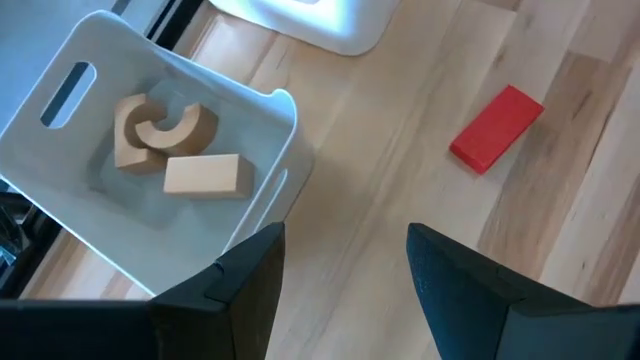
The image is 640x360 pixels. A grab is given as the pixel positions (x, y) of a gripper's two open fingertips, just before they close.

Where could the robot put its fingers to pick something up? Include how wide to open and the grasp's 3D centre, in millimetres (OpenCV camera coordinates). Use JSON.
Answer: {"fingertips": [[463, 110], [524, 154]], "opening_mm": 53, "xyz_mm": [126, -38, 238]}

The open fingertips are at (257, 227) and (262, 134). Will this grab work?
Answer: No

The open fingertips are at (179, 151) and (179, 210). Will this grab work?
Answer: No

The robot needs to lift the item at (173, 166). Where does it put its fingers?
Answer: [[213, 212], [219, 151]]

